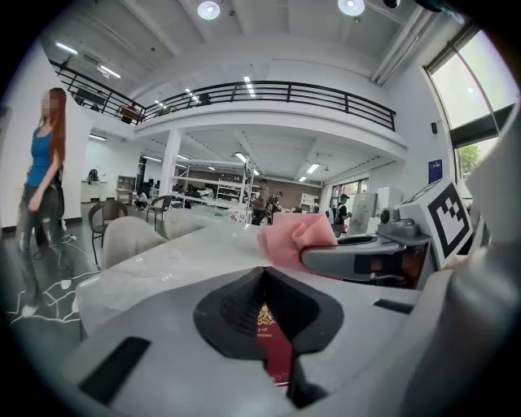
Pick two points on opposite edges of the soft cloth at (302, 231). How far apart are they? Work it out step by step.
Real span ≈ 8.7 cm
Edges: (270, 261), (322, 215)
Apparent span = √((322 - 270)² + (261 - 215)²) = 69 px
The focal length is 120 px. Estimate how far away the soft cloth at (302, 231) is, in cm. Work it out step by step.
Depth = focal length × real span / apparent span = 120 × 8.7 / 69 = 15.1 cm
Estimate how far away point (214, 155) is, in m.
4.54
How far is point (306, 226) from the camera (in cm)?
14.1
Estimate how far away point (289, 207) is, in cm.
486.8
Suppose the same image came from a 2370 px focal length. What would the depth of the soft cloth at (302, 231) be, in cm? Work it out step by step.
Depth = focal length × real span / apparent span = 2370 × 8.7 / 69 = 298.8 cm
